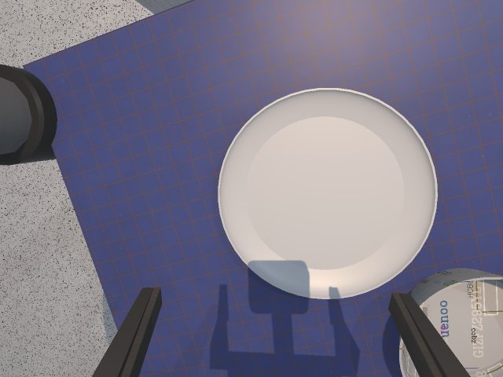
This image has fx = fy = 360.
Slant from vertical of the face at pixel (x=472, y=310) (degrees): 90
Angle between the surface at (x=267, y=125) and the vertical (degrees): 67
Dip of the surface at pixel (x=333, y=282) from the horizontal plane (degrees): 24
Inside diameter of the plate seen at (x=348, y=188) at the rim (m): 0.173
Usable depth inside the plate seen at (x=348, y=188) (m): 0.012
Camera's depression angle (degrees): 77
